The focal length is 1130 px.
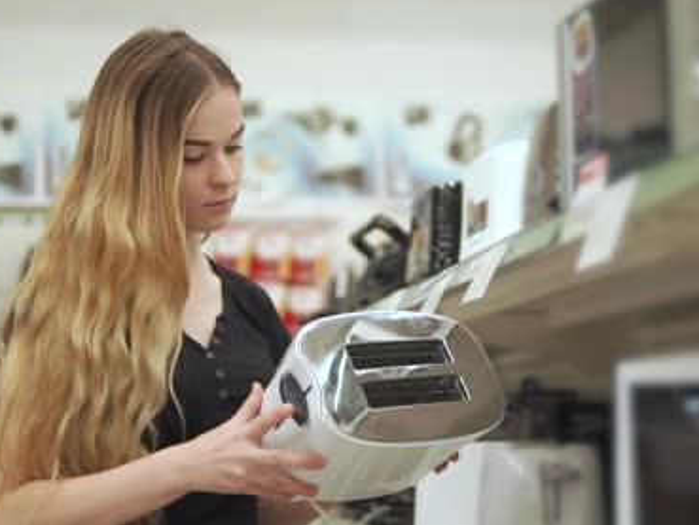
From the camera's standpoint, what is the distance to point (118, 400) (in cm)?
145

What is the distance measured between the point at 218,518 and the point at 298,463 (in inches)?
15.8

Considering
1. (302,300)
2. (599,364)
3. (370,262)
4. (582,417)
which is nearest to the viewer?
(599,364)

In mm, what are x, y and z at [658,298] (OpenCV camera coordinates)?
(219, 25, 798)

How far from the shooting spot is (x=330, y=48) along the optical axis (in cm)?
511

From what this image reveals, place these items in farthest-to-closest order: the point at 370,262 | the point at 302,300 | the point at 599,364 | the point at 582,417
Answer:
the point at 302,300 > the point at 370,262 > the point at 582,417 > the point at 599,364

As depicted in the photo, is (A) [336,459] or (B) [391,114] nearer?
(A) [336,459]

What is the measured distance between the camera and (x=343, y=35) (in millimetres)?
5101

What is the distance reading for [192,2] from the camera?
5.04 metres

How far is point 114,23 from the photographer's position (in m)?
4.99

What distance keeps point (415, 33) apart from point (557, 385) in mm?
3801

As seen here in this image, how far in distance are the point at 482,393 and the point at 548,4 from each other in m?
4.15

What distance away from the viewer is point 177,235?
1.52 m

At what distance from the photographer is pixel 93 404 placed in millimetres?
1450

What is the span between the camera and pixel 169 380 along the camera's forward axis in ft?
4.87

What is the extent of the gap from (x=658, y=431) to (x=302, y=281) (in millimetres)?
4015

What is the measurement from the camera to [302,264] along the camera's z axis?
15.5 ft

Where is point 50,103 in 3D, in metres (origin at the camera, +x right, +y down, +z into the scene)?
(-1.29, -0.69, 4.93)

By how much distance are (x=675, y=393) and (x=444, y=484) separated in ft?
4.23

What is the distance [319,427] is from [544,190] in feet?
1.98

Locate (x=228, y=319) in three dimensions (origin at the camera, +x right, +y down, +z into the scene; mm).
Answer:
(-175, 82, 1637)

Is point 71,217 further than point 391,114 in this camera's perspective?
No

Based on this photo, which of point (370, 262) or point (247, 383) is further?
point (370, 262)
